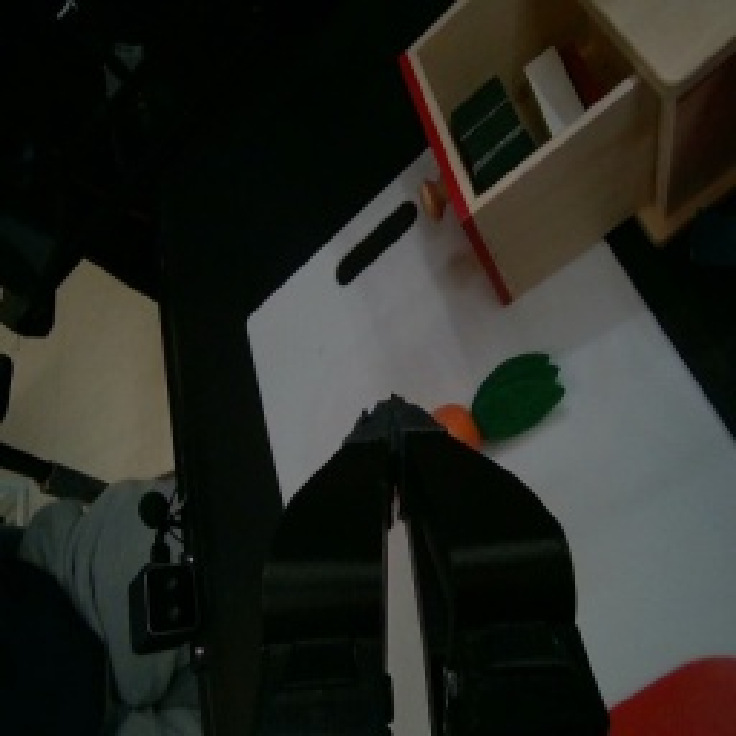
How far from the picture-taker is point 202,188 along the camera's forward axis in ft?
1.87

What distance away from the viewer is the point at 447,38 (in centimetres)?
27.8

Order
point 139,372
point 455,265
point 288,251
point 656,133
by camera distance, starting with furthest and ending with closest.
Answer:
1. point 139,372
2. point 288,251
3. point 455,265
4. point 656,133

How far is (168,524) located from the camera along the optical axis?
1.371 feet

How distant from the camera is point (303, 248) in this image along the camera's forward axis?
44.0cm

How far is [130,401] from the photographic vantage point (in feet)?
5.86

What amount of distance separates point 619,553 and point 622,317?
0.352ft

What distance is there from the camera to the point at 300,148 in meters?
0.49

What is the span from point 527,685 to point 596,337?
253mm

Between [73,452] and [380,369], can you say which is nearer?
[380,369]

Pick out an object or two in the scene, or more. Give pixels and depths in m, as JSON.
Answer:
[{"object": "drawer", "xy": [513, 130], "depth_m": 0.288}, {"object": "tan cabinet", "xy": [679, 116], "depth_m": 0.208}, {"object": "white mat", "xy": [547, 303], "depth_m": 0.302}]

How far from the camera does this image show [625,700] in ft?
0.76

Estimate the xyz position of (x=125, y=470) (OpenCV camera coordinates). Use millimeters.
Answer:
(-910, 283, 1683)

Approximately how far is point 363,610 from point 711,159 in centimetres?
27.9

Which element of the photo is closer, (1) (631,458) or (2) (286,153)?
(1) (631,458)

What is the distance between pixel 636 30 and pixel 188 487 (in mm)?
423

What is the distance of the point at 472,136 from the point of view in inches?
11.90

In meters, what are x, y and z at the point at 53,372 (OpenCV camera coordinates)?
(-1.545, 0.011, 2.197)
